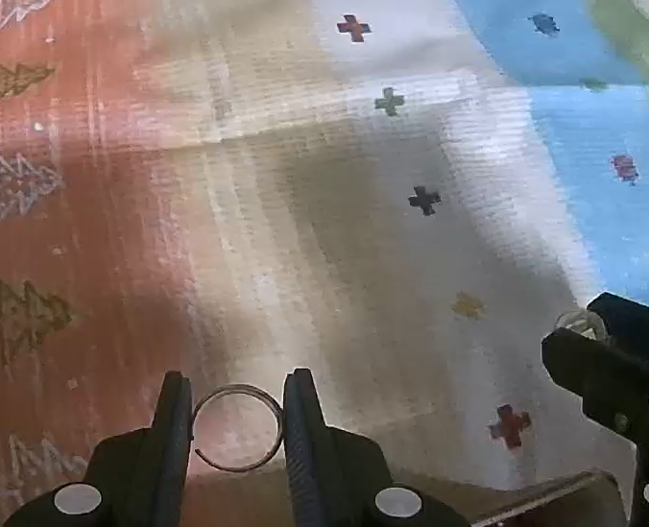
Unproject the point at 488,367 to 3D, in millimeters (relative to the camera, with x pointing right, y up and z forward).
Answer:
(73, -45, 251)

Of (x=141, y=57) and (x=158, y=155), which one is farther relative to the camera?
(x=141, y=57)

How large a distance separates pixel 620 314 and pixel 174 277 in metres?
0.170

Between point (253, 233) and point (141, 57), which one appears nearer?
point (253, 233)

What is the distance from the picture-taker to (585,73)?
34.3 centimetres

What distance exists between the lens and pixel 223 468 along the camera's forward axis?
0.209m

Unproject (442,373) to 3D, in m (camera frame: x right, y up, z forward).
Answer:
(0.051, -0.047, 0.246)

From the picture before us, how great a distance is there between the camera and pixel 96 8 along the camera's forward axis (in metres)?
0.292

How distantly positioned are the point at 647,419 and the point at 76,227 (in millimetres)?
223

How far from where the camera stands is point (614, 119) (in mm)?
331

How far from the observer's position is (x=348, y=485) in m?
0.086

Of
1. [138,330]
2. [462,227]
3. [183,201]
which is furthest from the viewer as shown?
[462,227]

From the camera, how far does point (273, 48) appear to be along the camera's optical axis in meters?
0.300

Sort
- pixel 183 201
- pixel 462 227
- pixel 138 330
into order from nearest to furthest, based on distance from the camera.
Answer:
pixel 138 330 < pixel 183 201 < pixel 462 227

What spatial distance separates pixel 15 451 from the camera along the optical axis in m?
0.188

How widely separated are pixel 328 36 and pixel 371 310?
0.157 m

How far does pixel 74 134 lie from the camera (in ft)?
0.838

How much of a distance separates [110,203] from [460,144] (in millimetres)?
175

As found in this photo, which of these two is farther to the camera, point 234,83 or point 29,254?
point 234,83

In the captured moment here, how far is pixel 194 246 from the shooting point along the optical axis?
24.7 cm

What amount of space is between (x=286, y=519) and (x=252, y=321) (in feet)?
0.266

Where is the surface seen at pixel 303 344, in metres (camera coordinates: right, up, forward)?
(-0.008, -0.033, 0.239)

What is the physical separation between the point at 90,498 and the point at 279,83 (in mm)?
250
